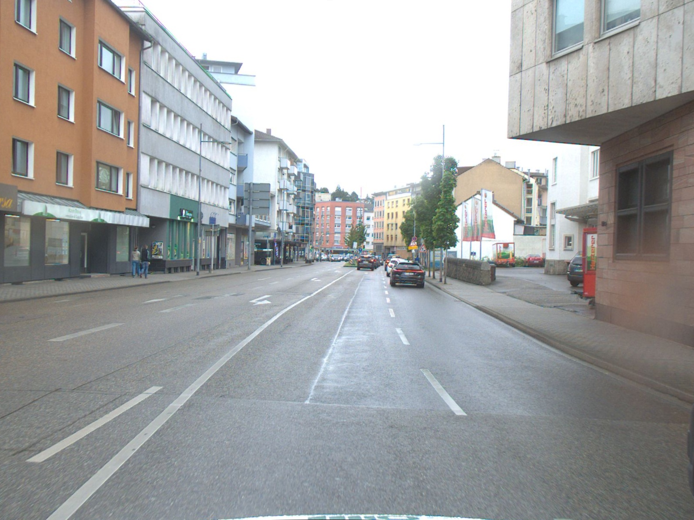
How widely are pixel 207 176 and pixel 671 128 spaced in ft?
146

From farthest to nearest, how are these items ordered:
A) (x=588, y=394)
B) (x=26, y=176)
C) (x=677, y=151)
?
(x=26, y=176)
(x=677, y=151)
(x=588, y=394)

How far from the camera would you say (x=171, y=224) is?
4738 cm

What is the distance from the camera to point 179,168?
47.5m

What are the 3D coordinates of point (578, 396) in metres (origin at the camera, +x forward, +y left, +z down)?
(8.76, -2.87, 1.61)

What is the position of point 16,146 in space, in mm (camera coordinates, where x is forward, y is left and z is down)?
(26762, 12821, -4181)

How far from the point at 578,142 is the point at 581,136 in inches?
37.2

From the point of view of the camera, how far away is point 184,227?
165 ft

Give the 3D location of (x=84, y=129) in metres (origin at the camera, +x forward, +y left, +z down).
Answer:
(32.07, 12.16, -5.78)

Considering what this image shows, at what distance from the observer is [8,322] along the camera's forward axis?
49.3 feet

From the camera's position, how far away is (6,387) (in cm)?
789

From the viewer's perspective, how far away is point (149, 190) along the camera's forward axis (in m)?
41.4

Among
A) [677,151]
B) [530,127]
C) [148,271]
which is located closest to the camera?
[677,151]

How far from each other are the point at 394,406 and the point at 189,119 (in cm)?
4491

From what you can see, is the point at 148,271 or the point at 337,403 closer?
the point at 337,403

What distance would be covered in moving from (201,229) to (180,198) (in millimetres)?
2528

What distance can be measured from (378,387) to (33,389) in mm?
4034

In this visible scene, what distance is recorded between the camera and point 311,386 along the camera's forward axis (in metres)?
8.68

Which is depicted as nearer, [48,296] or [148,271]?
[48,296]

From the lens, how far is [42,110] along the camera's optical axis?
92.7ft

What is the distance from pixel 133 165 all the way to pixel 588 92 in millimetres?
29097

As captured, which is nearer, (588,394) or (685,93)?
(588,394)

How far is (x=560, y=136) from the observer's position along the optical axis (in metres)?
18.0
